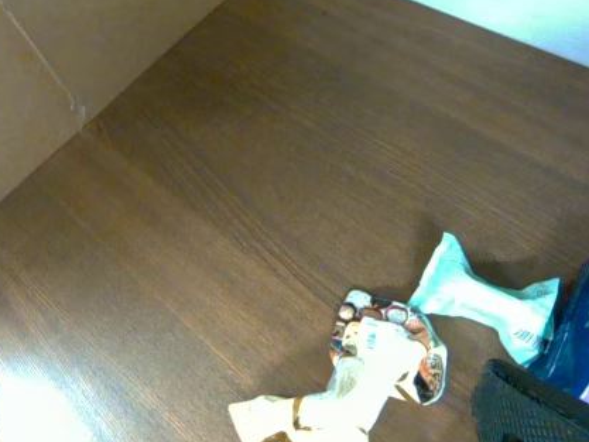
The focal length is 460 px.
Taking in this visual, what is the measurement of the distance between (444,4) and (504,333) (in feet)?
1.45

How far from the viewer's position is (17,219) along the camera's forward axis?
54.7 centimetres

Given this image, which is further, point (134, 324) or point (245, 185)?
point (245, 185)

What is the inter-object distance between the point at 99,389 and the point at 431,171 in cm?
42.1

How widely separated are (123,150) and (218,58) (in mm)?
188

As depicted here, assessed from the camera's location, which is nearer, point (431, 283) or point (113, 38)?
point (431, 283)

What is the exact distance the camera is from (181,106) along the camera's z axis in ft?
1.99

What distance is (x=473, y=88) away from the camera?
22.48 inches

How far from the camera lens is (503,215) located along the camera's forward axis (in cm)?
49.2

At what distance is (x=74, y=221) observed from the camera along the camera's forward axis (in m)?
0.54

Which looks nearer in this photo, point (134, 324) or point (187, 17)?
point (134, 324)

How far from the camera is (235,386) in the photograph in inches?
17.12

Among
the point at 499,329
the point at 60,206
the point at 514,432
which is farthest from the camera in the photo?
the point at 60,206

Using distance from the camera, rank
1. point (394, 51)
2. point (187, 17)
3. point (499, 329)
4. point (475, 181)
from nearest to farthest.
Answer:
point (499, 329) < point (475, 181) < point (394, 51) < point (187, 17)

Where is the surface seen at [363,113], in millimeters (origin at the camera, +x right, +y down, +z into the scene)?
(83, -131, 570)

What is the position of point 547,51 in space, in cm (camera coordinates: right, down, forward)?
(30.5, -20.6, 58.5)

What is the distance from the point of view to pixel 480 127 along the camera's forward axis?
1.787 feet

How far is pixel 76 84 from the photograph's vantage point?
0.56m

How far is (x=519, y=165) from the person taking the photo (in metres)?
0.52

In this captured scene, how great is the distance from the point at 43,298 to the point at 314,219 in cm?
31.9

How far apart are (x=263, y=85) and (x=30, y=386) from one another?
45.0cm

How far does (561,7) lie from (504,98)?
10.9 cm

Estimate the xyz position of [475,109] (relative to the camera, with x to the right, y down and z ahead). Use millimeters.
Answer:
(209, -130, 557)
